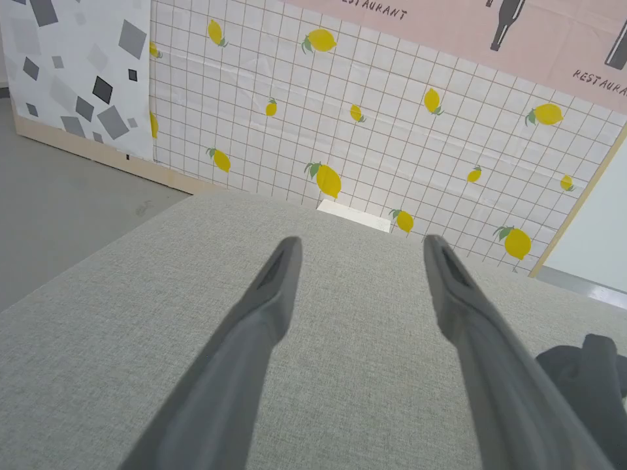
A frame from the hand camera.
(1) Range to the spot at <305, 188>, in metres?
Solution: Along the camera's viewing axis, the spot at <305, 188> is 1.002 metres out.
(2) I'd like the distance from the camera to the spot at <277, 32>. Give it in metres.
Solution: From the viewpoint of this photo, the spot at <277, 32> is 0.813 metres away.
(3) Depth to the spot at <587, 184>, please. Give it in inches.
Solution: Looking through the camera, the spot at <587, 184> is about 29.9 inches away.
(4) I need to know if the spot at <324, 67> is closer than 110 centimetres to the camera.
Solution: Yes.
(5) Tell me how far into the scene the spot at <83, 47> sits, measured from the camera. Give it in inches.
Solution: The spot at <83, 47> sits 38.4 inches from the camera.
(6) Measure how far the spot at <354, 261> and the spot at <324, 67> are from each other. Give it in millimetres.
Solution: The 3D distance between the spot at <354, 261> and the spot at <324, 67> comes to 652 millimetres.
